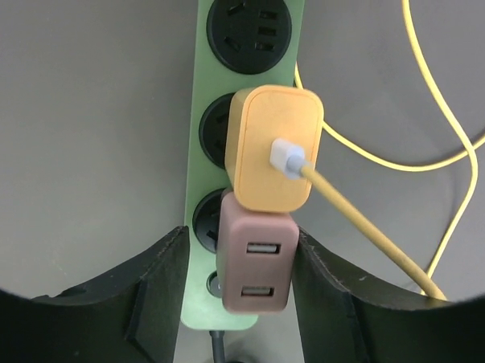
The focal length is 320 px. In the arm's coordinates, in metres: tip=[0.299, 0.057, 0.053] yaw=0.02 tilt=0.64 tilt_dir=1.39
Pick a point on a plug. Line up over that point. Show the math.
Plug: pixel (257, 244)
Going straight down, the gripper lands at: (237, 233)
Gap right in the picture ≈ 0.002 m
Gap up in the picture ≈ 0.009 m, ignoring height (the point only appears below the landing spot because of the viewpoint)
Picture right, in the arm's axes = (cos(yaw), sin(yaw)) = (cos(0.02), sin(0.02)) = (1.000, 0.020)
Picture up, in the arm's axes = (-sin(yaw), cos(yaw)) = (-0.020, 1.000)
Move = gap right × picture right + gap up × picture up = 0.002 × (1.000, 0.020) + 0.009 × (-0.020, 1.000) = (0.002, 0.009) m
Goal = tip + move = (0.299, 0.057) + (0.002, 0.009) = (0.301, 0.066) m
Distance to move = √(0.002² + 0.009²) = 0.009 m
Already lined up (within 0.02 m)? 0.009 < 0.02, so yes
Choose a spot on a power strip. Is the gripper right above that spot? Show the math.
Power strip: pixel (203, 312)
Going straight down, the gripper lands at: (237, 233)
Gap right in the picture ≈ -0.018 m
Gap up in the picture ≈ -0.052 m
Picture right, in the arm's axes = (cos(yaw), sin(yaw)) = (cos(0.02), sin(0.02)) = (1.000, 0.020)
Picture up, in the arm's axes = (-sin(yaw), cos(yaw)) = (-0.020, 1.000)
Move = gap right × picture right + gap up × picture up = -0.018 × (1.000, 0.020) + (-0.052) × (-0.020, 1.000) = (-0.017, -0.052) m
Goal = tip + move = (0.299, 0.057) + (-0.017, -0.052) = (0.282, 0.005) m
Distance to move = √((-0.017)² + (-0.052)²) = 0.055 m
Lined up (within 0.02 m)? 0.055 ≥ 0.02, so no
